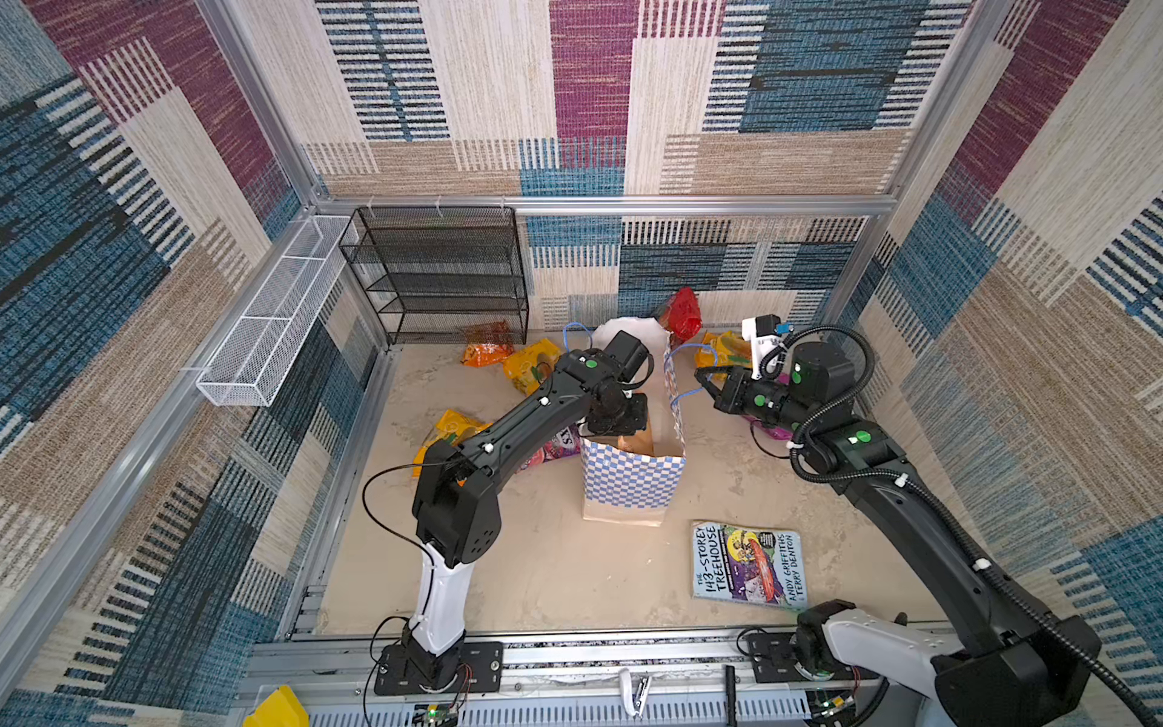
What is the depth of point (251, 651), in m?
0.761
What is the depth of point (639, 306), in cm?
123.5
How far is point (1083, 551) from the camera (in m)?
0.625
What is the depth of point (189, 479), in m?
0.654
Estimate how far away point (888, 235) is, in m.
1.022
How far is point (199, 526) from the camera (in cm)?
66.8
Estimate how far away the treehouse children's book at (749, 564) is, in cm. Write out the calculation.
Edge pixels: (746, 604), (752, 525)
Physical span: about 13.5 cm
Span in the image = sqrt((752 - 746)^2 + (604 - 525)^2) = 79 px
Focal length: about 460 px
Depth = focal length * physical span / span in the image = 460 * 13.5 / 79 = 78.6 cm
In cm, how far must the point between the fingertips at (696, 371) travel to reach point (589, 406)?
20.8
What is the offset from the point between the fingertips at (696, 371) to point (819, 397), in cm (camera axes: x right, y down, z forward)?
10.3, 3.3, -18.3
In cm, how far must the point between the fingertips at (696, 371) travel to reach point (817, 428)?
22.0
